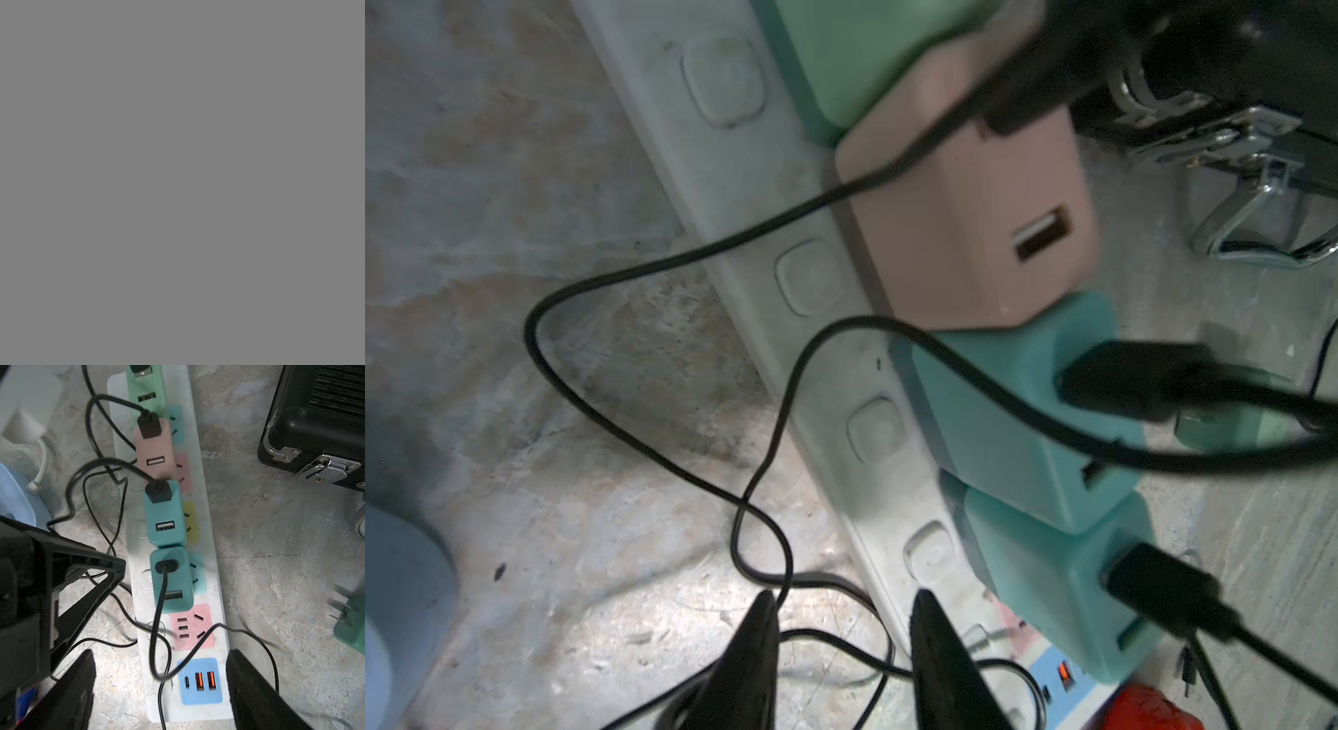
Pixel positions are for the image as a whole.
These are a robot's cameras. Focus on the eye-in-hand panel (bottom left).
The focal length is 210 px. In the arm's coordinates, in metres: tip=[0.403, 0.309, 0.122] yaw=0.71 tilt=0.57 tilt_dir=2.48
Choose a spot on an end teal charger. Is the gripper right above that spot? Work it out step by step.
End teal charger: pixel (179, 573)
Going straight down, the gripper lands at: (170, 618)
Error right in the image ≈ 0.009 m
Error up in the image ≈ 0.038 m
Image right, in the arm's axes = (cos(yaw), sin(yaw)) = (cos(0.71), sin(0.71)) = (0.758, 0.652)
Image up, in the arm's axes = (-sin(yaw), cos(yaw)) = (-0.652, 0.758)
Move = error right · image right + error up · image up = 0.009 · (0.758, 0.652) + 0.038 · (-0.652, 0.758) = (-0.018, 0.035) m
Target = tip + move = (0.403, 0.309) + (-0.018, 0.035) = (0.385, 0.344) m
Distance to move = √((-0.018)² + 0.035²) = 0.039 m
Lined up (within 0.02 m)? 0.039 ≥ 0.02, so no
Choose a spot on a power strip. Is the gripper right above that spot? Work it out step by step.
Power strip: pixel (207, 597)
Going straight down, the gripper lands at: (170, 618)
Error right in the image ≈ 0.031 m
Error up in the image ≈ 0.018 m
Image right, in the arm's axes = (cos(yaw), sin(yaw)) = (cos(0.71), sin(0.71)) = (0.758, 0.652)
Image up, in the arm's axes = (-sin(yaw), cos(yaw)) = (-0.652, 0.758)
Move = error right · image right + error up · image up = 0.031 · (0.758, 0.652) + 0.018 · (-0.652, 0.758) = (0.012, 0.034) m
Target = tip + move = (0.403, 0.309) + (0.012, 0.034) = (0.415, 0.343) m
Distance to move = √(0.012² + 0.034²) = 0.036 m
Lined up (within 0.02 m)? 0.036 ≥ 0.02, so no
